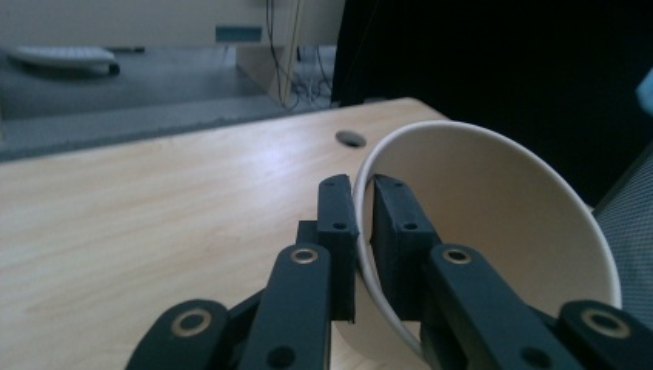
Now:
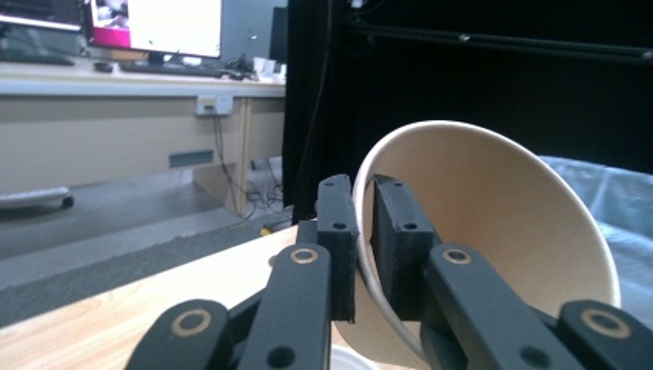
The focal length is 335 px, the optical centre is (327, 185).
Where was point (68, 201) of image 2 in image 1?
[114, 68]
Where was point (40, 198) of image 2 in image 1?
[88, 61]
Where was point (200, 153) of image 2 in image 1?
[248, 29]
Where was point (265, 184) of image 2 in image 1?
[311, 77]
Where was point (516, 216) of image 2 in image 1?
moved
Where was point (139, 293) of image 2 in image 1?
[199, 145]
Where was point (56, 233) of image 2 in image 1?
[104, 98]
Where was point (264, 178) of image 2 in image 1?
[311, 70]
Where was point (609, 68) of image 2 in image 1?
out of view
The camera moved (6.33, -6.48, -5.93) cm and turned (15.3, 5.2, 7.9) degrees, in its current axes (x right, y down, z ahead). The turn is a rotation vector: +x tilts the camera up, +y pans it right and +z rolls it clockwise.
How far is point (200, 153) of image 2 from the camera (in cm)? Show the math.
In image 1: (248, 29)
Lens distortion: small
With the camera's turn undone = (248, 29) rotated by (-15.3, -5.2, -7.9) degrees = (209, 138)
Disparity in y = 138 - 153 = -15 px
Pixels from centre = 138 - 185 = -47 px
Depth = (focal length * move down - pixels from centre * move ahead) / disparity = (335 * (-6.48) - (-47) * (-5.93)) / (-15) = (-2170.8 - 278.71) / (-15) = -2449.51 / (-15) = 163.3 cm
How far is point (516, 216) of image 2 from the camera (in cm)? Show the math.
In image 1: it moved, so can't triangulate
Estimated depth ~ 16.0 cm
